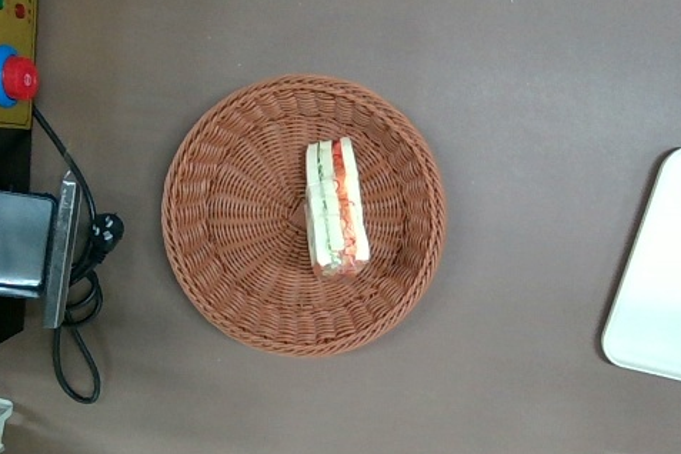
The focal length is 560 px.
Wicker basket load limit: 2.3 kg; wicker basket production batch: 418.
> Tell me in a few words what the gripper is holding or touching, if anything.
Nothing visible
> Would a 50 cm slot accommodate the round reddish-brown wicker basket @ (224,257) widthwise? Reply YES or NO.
YES
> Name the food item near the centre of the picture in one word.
Sandwich
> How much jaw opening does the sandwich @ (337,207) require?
approx. 5.4 cm
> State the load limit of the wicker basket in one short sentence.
The wicker basket's load limit is 2.3 kg.
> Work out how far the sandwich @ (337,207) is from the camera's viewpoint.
approx. 52.8 cm
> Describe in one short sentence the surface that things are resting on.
Things are resting on a plain, flat grey-brown surface.
